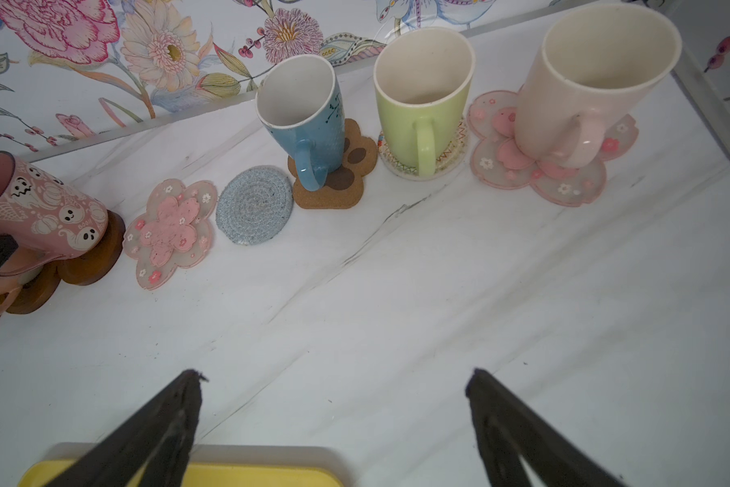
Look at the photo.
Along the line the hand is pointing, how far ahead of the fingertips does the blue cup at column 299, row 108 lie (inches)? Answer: 10.3 inches from the fingertips.
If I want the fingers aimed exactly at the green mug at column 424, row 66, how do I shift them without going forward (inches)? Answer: Translate 3.7 inches to the right and 4.0 inches up.
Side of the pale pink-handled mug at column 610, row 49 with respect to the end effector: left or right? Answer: Looks like right.
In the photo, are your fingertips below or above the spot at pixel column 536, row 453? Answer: In the photo, the fingertips are above the spot at pixel column 536, row 453.
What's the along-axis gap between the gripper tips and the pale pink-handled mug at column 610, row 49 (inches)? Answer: About 7.8 inches along the axis.
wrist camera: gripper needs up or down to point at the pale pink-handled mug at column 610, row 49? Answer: It's up.
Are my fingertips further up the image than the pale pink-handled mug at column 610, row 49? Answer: No.
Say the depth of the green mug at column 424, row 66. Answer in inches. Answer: Approximately 10.3 inches.
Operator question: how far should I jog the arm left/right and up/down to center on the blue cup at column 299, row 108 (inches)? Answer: You'd go 1.2 inches to the left and 2.5 inches up.
